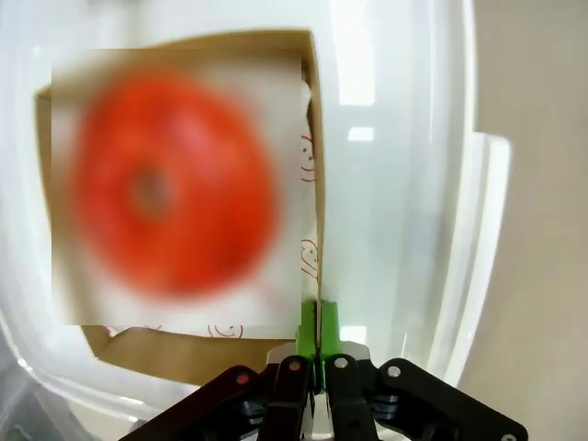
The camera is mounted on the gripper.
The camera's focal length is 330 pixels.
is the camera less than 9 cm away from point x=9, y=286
no
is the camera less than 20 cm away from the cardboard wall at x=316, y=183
yes
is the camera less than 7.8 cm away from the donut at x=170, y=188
no
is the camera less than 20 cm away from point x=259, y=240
yes
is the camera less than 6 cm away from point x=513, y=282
no
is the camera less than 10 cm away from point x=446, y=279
no
